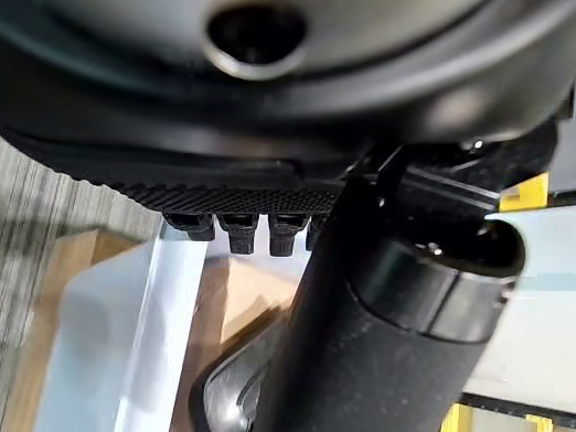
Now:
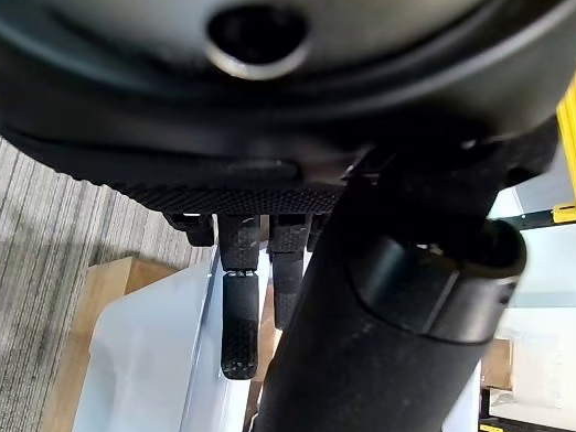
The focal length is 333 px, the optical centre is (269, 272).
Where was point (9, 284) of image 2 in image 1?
out of view
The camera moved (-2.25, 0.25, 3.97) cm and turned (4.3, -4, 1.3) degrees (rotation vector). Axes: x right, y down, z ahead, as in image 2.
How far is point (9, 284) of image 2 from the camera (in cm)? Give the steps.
In image 1: out of view, so can't triangulate
Depth ≈ 46.8 cm
